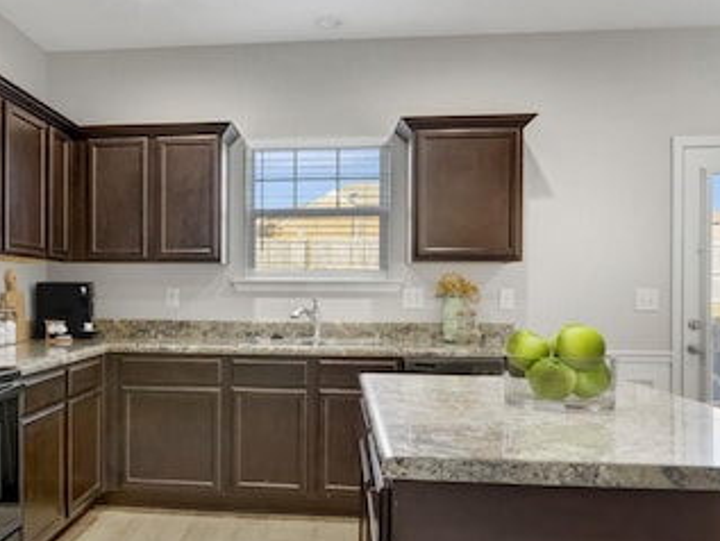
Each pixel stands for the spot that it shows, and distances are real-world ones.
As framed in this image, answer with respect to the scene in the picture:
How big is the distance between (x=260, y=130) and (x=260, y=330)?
50.0 inches

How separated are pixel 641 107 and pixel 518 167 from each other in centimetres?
91

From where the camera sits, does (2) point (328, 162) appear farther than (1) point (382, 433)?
Yes

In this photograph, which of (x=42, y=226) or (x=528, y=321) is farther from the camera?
(x=528, y=321)

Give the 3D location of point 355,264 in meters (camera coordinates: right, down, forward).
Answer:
(-0.05, -0.03, 4.40)

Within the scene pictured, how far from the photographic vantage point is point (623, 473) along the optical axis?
1232mm

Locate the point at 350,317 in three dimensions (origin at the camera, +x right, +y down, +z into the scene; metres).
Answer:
(-0.08, 0.29, 4.31)

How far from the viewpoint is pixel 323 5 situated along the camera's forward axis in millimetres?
3866

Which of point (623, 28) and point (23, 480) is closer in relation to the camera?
point (23, 480)

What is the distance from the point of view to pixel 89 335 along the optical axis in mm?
4000

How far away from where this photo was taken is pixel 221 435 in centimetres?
363

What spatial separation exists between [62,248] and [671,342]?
3613 mm

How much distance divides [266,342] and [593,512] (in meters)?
2.83

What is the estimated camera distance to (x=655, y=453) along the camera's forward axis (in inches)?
52.1

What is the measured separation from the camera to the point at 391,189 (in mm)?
4438

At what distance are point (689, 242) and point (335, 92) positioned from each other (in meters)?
2.26

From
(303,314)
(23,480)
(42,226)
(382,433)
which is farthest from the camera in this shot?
(303,314)

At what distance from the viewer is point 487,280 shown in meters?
4.36

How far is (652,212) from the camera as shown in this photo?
4451 millimetres

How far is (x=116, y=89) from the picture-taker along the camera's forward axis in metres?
4.34

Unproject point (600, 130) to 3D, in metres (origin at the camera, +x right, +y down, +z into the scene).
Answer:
(1.38, -0.82, 4.47)

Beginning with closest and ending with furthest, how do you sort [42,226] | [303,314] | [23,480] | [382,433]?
[382,433] < [23,480] < [42,226] < [303,314]

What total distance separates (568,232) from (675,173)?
670mm
